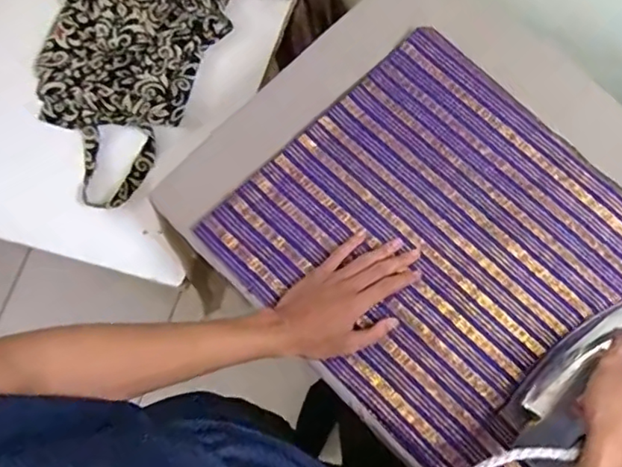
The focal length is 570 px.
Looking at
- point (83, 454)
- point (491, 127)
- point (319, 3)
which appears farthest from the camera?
point (319, 3)

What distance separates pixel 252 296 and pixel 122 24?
1.584ft

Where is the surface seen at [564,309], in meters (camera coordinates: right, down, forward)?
(0.277, 0.083, 0.597)

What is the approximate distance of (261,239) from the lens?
25.45 inches

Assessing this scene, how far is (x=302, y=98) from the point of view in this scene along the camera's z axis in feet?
2.293

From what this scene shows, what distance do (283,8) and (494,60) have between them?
0.321m

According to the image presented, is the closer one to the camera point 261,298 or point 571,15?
point 261,298

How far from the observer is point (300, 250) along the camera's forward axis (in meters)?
0.642

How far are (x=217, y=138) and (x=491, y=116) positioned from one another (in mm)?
323

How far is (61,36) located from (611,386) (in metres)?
0.839

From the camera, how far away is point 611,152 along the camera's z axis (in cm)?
75.6

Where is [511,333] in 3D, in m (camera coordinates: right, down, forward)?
(0.216, 0.108, 0.597)

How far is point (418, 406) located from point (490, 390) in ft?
0.255

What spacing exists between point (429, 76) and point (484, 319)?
293 millimetres

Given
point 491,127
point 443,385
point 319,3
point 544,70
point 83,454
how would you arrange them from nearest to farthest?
point 83,454 → point 443,385 → point 491,127 → point 544,70 → point 319,3

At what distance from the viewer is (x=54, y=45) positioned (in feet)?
2.839

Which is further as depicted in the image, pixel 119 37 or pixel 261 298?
pixel 119 37

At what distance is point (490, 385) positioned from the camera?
586 millimetres

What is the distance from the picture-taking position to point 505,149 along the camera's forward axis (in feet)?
2.110

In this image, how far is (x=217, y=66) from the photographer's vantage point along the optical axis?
836 millimetres

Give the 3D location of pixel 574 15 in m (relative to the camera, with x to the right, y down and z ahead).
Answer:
(0.343, -0.285, 0.699)

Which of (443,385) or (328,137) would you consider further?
(328,137)

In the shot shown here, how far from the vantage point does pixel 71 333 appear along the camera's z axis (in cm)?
43.0
